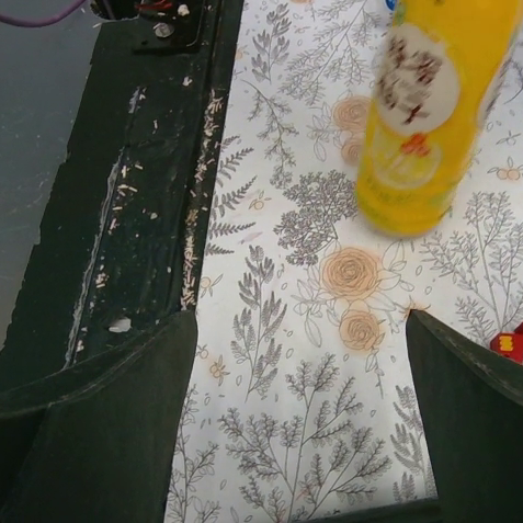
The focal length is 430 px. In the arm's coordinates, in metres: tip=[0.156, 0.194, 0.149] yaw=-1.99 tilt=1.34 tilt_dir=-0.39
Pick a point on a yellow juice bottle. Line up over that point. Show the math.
Yellow juice bottle: at (444, 64)
Going straight down, the gripper lands at: (322, 393)
Error right in the image: about 0.063 m
Error up in the image: about 0.116 m
Image right, in the arm's axes = (cos(yaw), sin(yaw)) = (cos(-1.99), sin(-1.99)) = (-0.407, -0.913)
Image up, in the arm's axes = (-sin(yaw), cos(yaw)) = (0.913, -0.407)
Move = error right * image right + error up * image up = 0.063 * (-0.407, -0.913) + 0.116 * (0.913, -0.407) = (0.080, -0.105) m
Goal = tip + move = (0.156, 0.194) + (0.080, -0.105) = (0.236, 0.089) m
Distance to move = sqrt(0.080^2 + (-0.105)^2) = 0.132 m
Lined up before the move (within 0.02 m)? 0.132 >= 0.02, so no
